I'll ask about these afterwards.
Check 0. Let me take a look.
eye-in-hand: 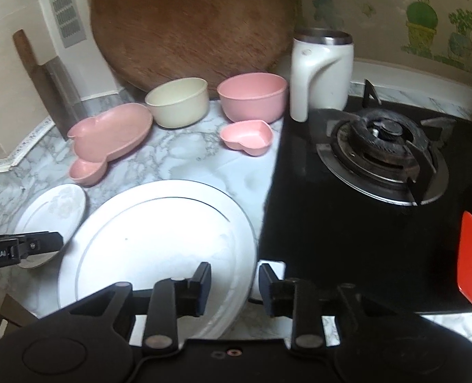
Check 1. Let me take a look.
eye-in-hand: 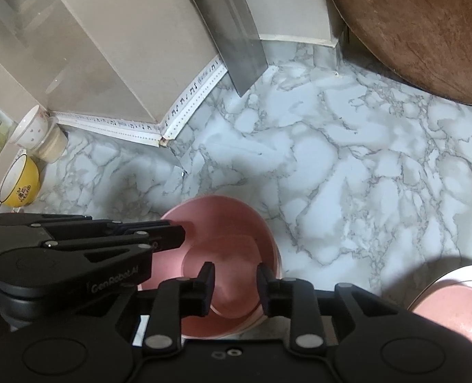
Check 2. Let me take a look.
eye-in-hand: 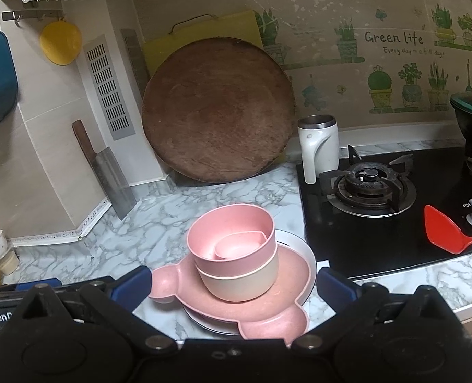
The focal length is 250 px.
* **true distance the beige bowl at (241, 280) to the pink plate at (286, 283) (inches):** 2.9
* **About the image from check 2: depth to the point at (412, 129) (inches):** 25.6
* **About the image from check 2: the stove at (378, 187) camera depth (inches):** 17.1
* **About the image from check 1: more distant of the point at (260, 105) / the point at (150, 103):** point at (260, 105)
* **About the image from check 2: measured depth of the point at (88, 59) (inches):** 21.4
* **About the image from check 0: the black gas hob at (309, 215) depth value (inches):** 10.2
